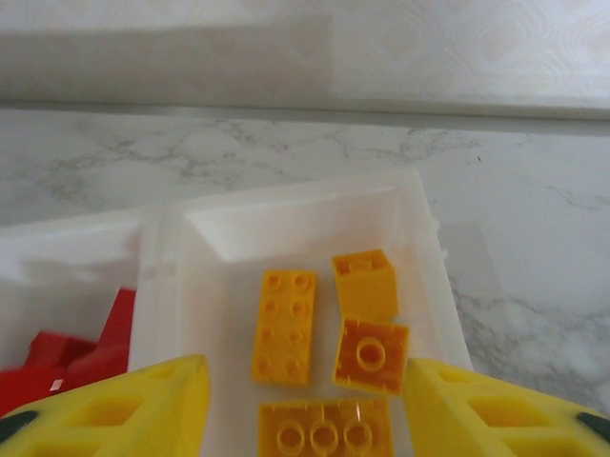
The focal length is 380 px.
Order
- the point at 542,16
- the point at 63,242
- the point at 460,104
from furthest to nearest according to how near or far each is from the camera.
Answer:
the point at 460,104 → the point at 542,16 → the point at 63,242

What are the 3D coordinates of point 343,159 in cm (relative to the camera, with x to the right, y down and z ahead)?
(2.8, -5.3, 27.4)

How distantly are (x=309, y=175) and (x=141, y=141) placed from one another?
0.470ft

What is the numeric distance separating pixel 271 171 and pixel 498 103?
0.588 feet

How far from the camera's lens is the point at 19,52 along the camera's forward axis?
11.73 inches

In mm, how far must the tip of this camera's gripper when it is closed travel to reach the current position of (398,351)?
92

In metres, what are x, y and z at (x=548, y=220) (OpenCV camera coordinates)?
(0.156, -0.007, 0.238)

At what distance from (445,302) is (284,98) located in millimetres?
223

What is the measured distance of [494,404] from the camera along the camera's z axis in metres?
0.070

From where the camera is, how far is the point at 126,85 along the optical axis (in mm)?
315

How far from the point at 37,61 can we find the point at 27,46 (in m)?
0.014

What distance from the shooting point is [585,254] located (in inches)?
8.90

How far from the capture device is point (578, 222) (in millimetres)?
235

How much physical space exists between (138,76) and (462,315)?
0.301 m

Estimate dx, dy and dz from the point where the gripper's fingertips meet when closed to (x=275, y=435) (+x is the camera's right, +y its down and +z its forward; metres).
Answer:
(-0.014, 0.062, 0.086)

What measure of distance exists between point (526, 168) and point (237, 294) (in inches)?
8.36

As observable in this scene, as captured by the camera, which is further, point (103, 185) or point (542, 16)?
point (103, 185)

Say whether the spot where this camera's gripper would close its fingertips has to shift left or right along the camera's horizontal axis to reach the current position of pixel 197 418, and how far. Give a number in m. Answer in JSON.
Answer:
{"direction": "left", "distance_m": 0.025}

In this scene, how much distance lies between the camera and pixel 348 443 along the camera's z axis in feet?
0.567

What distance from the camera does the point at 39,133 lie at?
1.047 feet

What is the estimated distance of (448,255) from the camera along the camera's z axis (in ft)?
0.770

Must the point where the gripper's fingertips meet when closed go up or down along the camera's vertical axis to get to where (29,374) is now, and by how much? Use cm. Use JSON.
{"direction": "down", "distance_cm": 2.8}

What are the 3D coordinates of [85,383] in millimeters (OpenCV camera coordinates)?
(-101, 70, 171)

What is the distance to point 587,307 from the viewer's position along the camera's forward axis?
213mm

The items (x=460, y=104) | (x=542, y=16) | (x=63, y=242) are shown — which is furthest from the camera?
(x=460, y=104)

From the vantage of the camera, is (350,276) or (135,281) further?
(135,281)

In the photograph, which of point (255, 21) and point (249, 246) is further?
point (255, 21)
